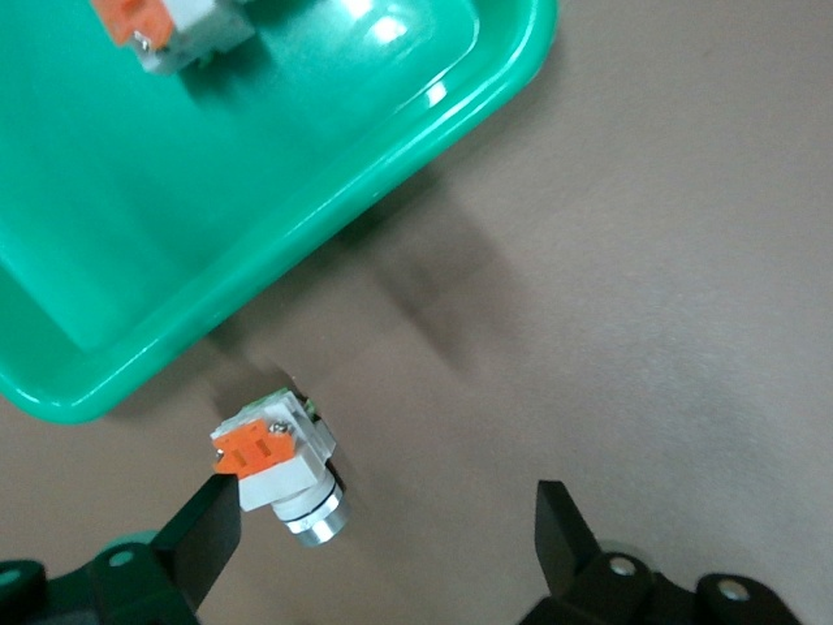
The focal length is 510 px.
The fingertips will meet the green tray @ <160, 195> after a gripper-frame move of 9.1 cm left, 10.7 cm up and 4.1 cm forward.
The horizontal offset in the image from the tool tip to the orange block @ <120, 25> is 7.9 cm left.
